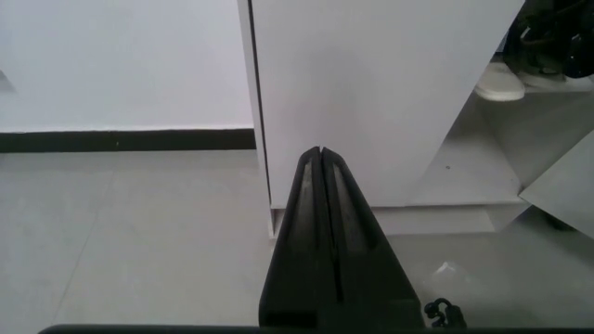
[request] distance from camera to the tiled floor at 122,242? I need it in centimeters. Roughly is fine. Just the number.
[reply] 59
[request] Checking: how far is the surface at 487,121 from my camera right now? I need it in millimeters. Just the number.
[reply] 598
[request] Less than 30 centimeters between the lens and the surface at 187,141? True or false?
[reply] False.
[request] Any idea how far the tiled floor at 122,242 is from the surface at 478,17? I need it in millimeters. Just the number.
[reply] 655
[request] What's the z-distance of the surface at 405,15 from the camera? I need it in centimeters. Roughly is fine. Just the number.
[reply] 25
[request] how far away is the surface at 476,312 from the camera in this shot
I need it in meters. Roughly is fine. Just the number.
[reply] 0.54
